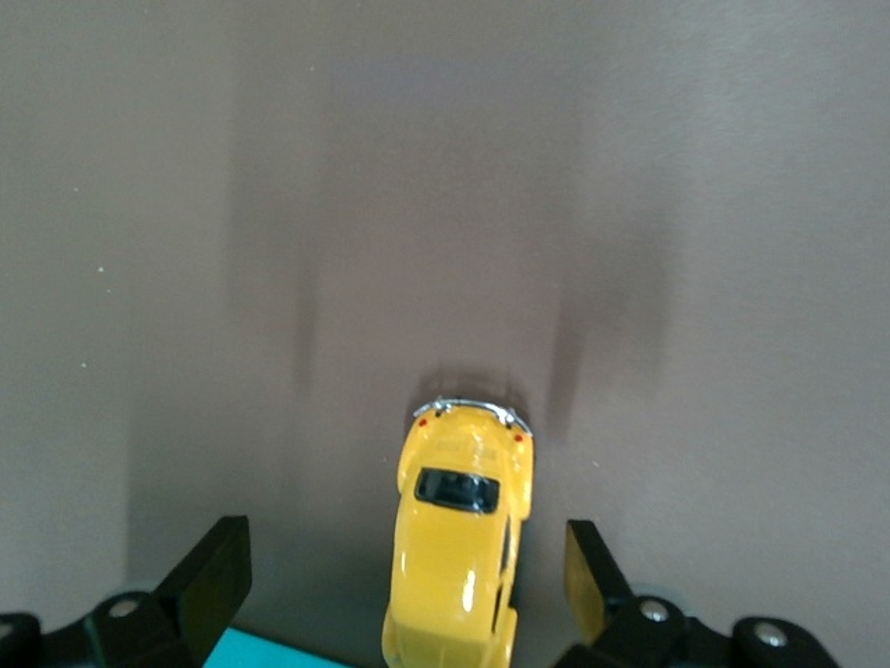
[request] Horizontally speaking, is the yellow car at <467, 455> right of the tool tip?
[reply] Yes.
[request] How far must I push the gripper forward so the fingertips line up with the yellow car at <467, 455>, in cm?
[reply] About 1.2 centimeters.
